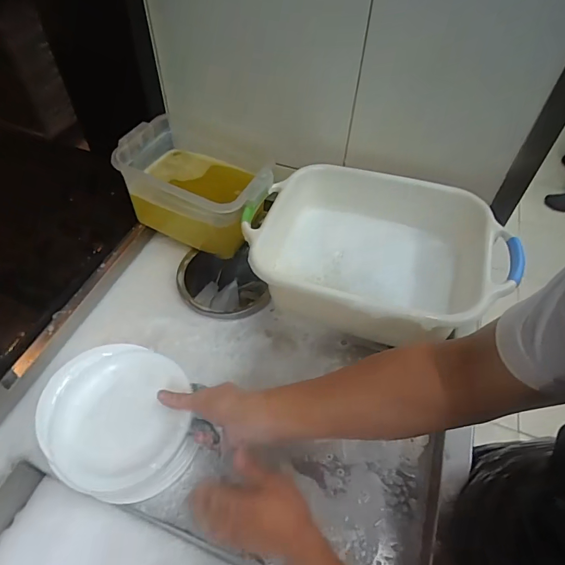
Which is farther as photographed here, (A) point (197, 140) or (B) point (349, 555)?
(A) point (197, 140)

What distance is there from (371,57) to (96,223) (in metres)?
0.65

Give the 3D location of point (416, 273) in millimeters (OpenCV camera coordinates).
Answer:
(246, -16, 754)

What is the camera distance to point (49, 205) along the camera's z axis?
86.5cm

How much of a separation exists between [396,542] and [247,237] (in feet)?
1.61

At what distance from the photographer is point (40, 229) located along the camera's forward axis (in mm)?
874

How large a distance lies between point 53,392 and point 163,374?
152 millimetres

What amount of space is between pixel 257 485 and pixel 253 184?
0.48 meters

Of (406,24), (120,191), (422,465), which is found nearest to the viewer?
(422,465)

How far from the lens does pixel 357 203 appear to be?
79.3 cm

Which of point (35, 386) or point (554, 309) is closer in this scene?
point (554, 309)

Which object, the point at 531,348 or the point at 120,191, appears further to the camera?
the point at 120,191

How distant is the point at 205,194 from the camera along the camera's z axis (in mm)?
842

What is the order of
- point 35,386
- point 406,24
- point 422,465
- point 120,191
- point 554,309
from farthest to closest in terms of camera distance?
point 120,191
point 406,24
point 35,386
point 422,465
point 554,309

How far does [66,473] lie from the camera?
515mm

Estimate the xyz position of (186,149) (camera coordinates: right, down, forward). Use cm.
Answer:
(-19.8, -27.6, 85.2)

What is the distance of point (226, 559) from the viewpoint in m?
0.61

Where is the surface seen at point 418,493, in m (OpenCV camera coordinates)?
(0.190, 0.295, 0.575)

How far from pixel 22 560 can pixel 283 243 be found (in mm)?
615

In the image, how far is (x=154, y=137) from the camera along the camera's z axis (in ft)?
2.62

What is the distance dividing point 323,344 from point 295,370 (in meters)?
0.07

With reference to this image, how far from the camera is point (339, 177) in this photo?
78.1cm

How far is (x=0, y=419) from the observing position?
24.36 inches
